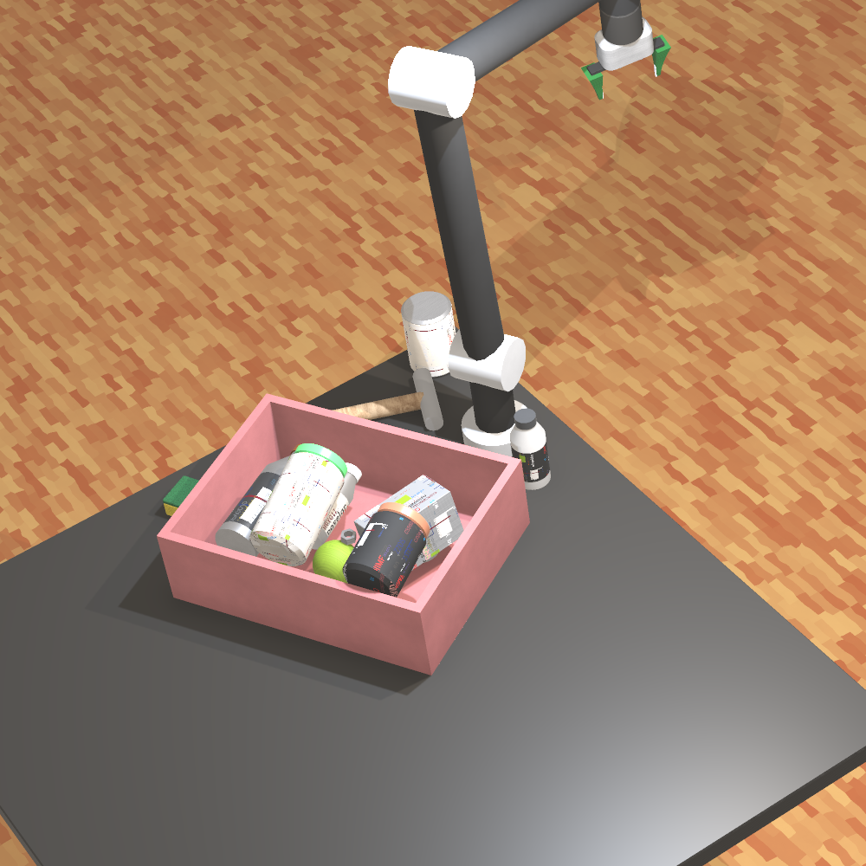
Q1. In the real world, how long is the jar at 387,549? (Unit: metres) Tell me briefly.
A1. 0.12 m, roughly.

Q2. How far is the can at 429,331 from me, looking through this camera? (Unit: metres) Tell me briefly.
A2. Around 3.77 m.

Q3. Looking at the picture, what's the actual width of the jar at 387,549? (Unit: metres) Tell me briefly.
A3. Maybe 0.08 m.

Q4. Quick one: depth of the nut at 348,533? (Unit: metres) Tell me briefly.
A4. Around 3.52 m.

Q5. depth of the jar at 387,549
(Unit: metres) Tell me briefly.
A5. Depth: 3.36 m.

